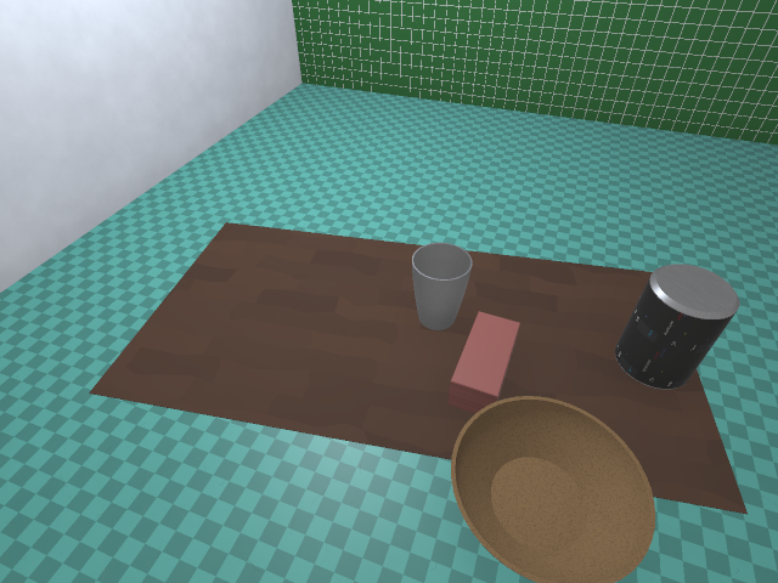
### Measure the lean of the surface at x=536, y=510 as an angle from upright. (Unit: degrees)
around 90°

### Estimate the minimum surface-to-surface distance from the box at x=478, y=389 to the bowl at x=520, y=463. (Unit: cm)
around 0.8 cm

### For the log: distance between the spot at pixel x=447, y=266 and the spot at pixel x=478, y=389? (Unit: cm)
around 15.8 cm

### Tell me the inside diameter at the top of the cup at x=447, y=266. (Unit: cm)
around 6.1 cm

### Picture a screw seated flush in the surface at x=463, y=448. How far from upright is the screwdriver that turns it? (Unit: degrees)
around 59°

